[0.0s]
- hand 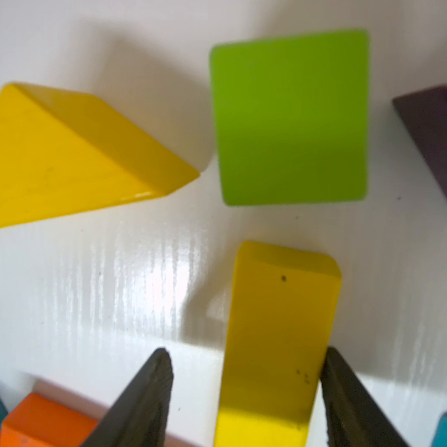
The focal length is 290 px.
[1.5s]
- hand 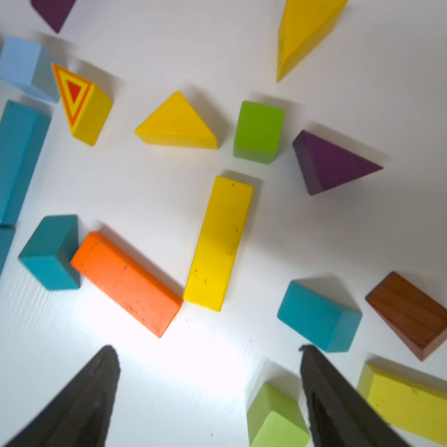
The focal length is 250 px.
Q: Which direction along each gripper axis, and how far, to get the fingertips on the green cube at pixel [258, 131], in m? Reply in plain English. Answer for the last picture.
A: For the jaws to reach the green cube at pixel [258, 131], they need to travel 0.035 metres right, 0.061 metres up and 0.119 metres forward.
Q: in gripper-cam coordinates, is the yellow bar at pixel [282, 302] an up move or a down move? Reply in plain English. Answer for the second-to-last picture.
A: For pointing at the yellow bar at pixel [282, 302], the required shift in the wrist image is up.
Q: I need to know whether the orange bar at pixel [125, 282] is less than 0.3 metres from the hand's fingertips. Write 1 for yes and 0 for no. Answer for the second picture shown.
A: 1
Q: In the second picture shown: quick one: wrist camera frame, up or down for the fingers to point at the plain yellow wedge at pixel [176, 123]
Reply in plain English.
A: In the wrist camera frame, the gripper points at the plain yellow wedge at pixel [176, 123] by going up.
